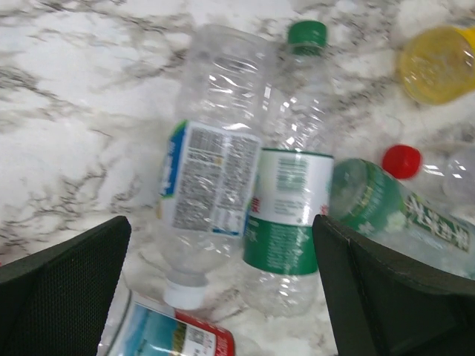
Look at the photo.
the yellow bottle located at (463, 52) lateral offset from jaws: right: 7.7 in
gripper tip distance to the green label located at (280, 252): 3.9 in
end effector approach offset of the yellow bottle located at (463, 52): 6.5 in
